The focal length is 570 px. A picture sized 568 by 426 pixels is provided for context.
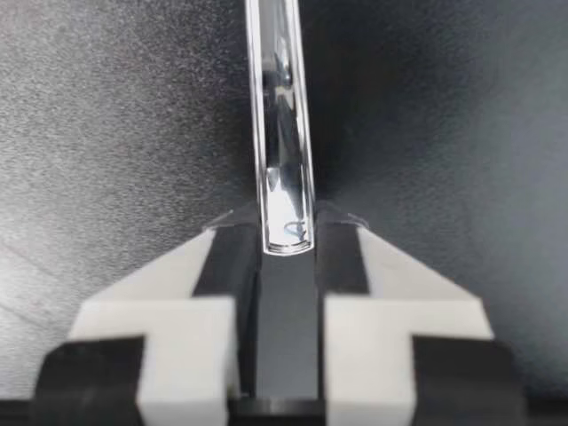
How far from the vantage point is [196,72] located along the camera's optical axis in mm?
156

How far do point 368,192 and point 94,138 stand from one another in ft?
0.273

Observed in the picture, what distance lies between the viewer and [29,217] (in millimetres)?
183

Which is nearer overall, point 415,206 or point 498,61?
point 498,61

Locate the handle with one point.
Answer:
(280, 133)

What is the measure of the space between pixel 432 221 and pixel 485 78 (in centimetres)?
4.5

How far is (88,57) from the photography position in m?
0.155

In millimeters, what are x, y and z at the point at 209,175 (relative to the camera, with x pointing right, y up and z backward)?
(-22, 14, -170)

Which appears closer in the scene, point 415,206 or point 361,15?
point 361,15

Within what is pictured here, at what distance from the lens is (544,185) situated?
0.165 metres

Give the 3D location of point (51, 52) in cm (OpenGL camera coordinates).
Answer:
(-6.3, 4.6, -15.5)

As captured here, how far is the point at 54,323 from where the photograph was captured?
0.207m

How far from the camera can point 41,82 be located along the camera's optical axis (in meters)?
0.160

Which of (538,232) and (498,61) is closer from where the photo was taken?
(498,61)

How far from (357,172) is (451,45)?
4.3cm

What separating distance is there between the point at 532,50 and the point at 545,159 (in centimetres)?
3.2

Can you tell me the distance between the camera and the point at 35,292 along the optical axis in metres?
0.199

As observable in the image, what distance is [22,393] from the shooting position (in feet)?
0.739
